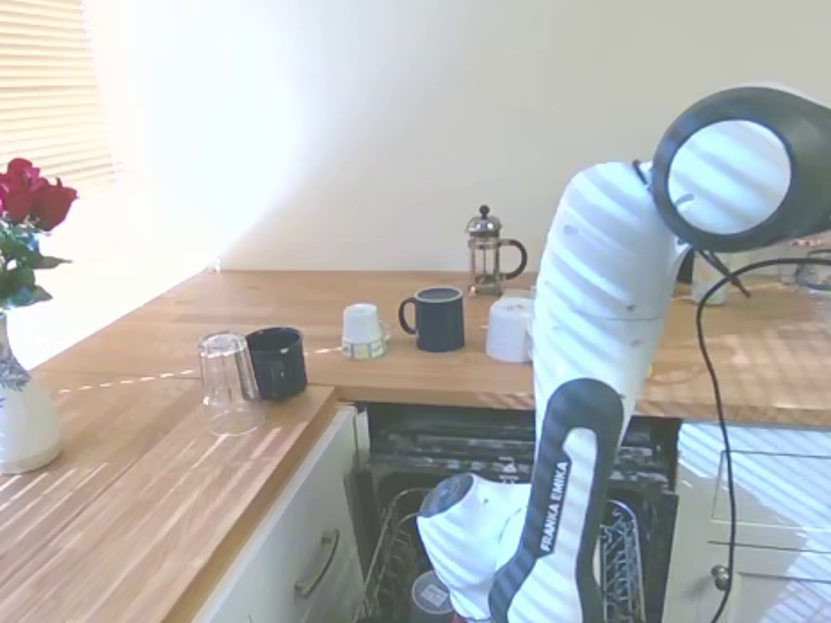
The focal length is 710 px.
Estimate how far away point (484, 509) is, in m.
0.713
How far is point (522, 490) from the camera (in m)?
0.725
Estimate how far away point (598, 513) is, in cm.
58.9
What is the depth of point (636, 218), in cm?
54.7
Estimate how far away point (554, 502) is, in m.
0.593
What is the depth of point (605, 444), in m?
0.575
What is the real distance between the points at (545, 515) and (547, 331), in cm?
15.6
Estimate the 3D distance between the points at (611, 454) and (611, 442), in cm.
1.1
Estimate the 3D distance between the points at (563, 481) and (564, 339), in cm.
11.8
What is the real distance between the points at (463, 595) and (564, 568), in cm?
16.2
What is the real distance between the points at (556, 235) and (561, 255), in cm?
1.9
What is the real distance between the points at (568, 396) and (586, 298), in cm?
8.1
